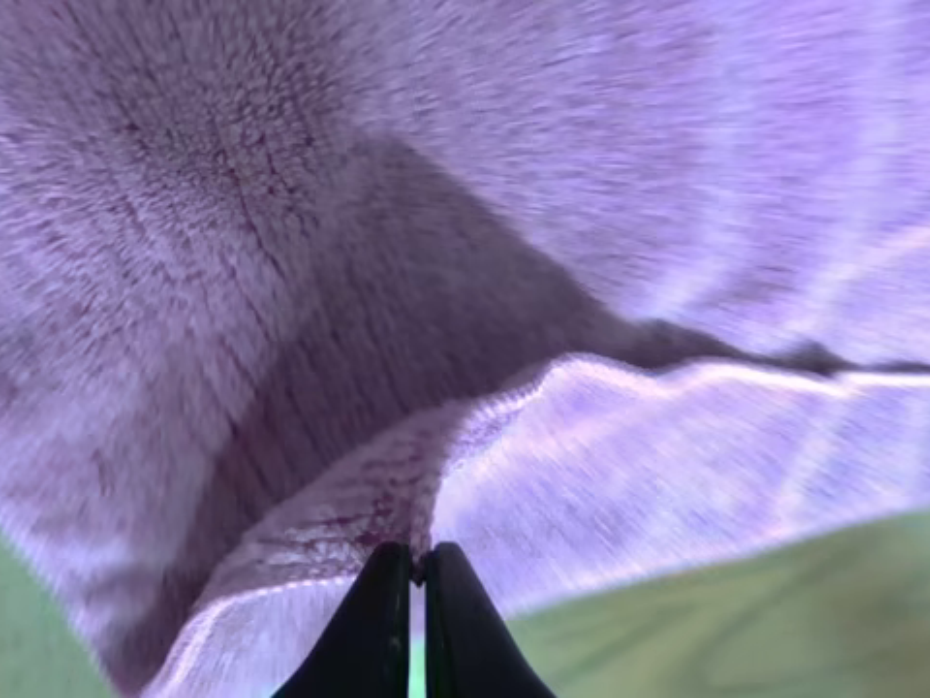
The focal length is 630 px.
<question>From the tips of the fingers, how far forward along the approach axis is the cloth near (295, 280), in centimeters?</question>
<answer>5.6</answer>
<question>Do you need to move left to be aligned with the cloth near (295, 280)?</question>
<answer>Yes.</answer>
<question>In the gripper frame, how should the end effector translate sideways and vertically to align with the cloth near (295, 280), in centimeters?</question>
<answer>left: 2.4 / up: 2.7</answer>
